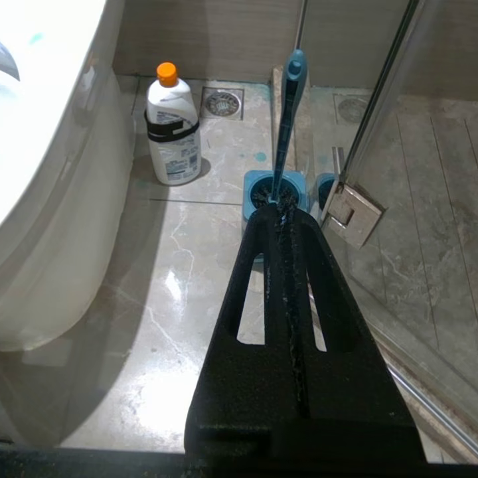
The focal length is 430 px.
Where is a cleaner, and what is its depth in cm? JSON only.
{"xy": [170, 108], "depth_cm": 67.8}
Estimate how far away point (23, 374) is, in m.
0.68
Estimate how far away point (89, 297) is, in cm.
74.6
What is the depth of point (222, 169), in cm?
87.0
